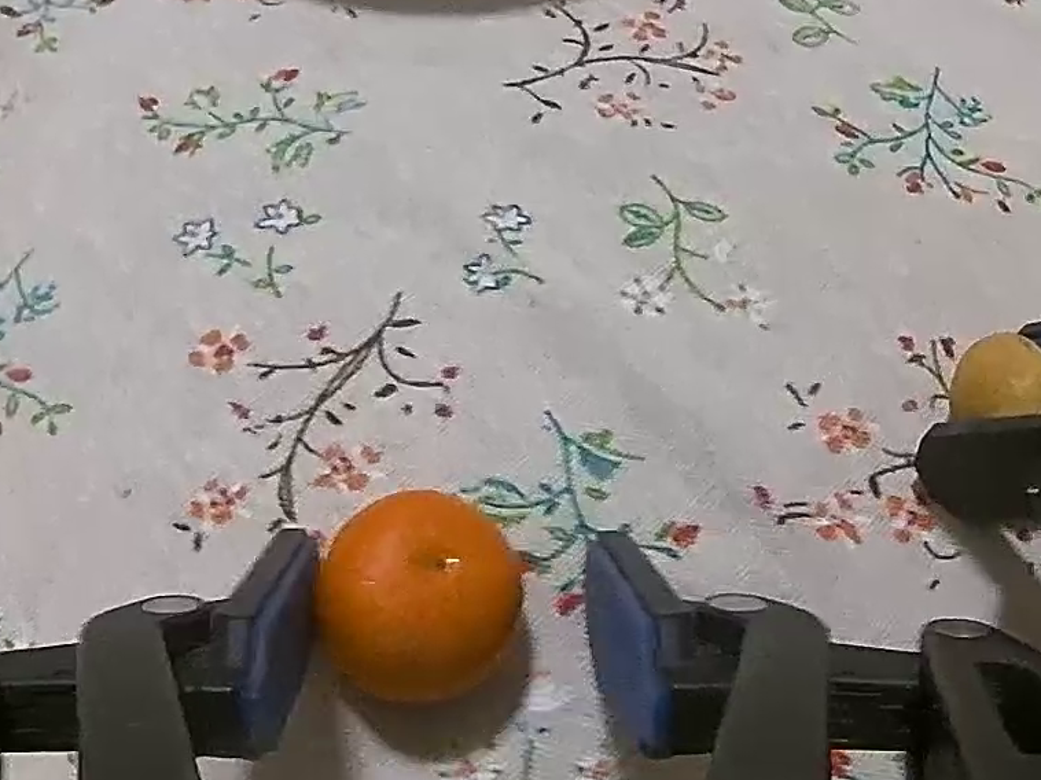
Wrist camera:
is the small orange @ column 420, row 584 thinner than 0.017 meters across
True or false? False
